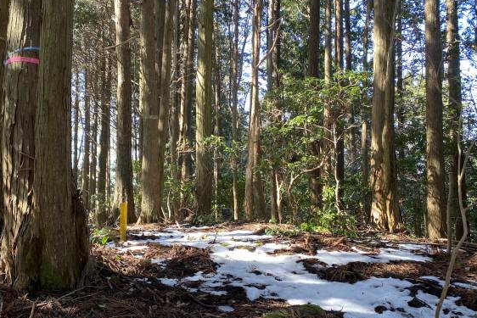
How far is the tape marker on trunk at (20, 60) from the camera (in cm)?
321.1
